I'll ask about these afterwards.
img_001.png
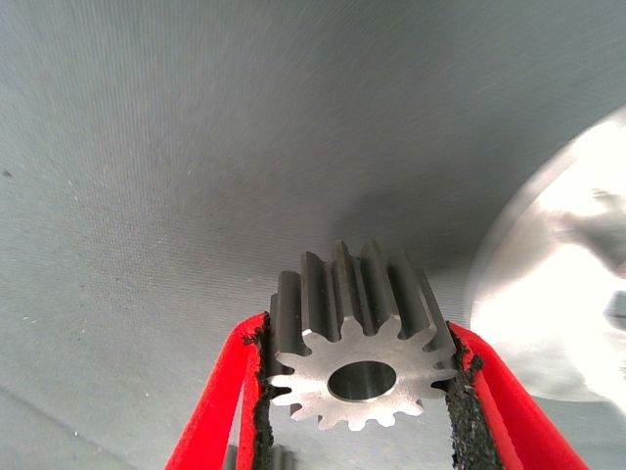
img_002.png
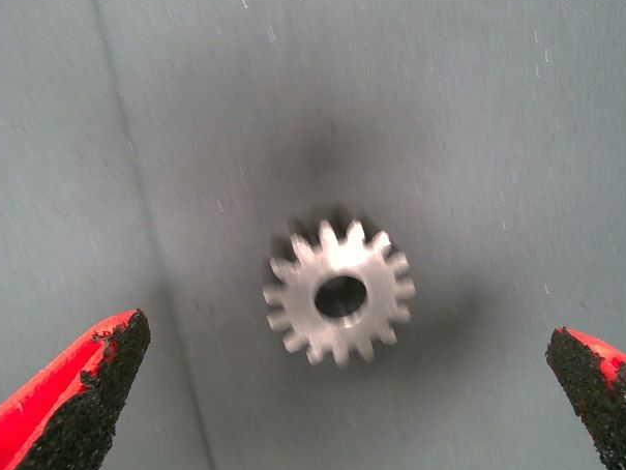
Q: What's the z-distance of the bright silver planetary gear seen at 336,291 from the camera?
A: 117 mm, roughly.
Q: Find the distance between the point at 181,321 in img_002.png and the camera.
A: 130 mm, roughly.
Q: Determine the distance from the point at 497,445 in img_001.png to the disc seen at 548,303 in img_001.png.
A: It comes to 74 mm.
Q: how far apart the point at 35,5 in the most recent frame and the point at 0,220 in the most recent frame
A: Straight line: 59 mm.
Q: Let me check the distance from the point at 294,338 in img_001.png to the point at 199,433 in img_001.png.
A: The distance is about 25 mm.
